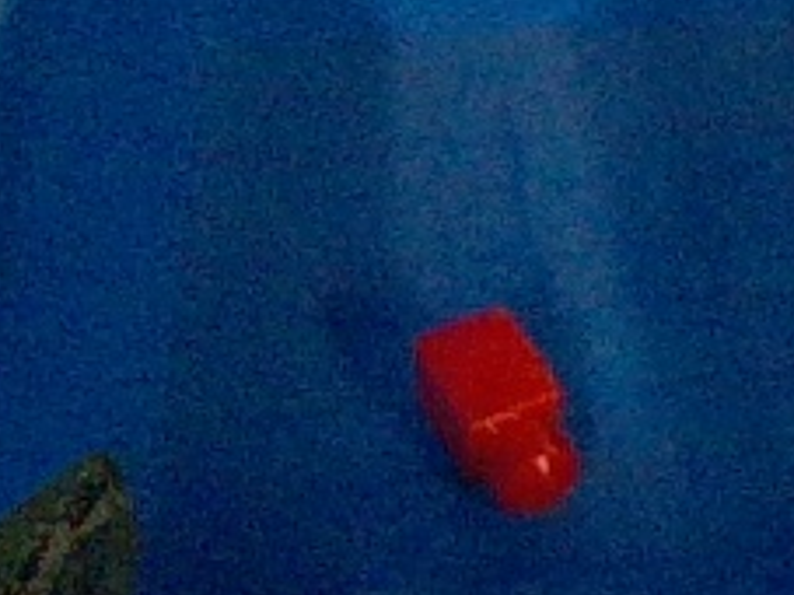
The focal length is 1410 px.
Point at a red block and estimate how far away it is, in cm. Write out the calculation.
Position in the image: (494, 404)
Edge pixels: (452, 318), (547, 509)
Apparent span = √((547 - 452)² + (509 - 318)²) = 213 px
Real span ≈ 6.3 cm
Depth = focal length × real span / apparent span = 1410 × 6.3 / 213 = 41.7 cm
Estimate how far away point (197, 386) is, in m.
0.45
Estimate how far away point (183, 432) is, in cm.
43.4
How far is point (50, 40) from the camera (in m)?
0.34
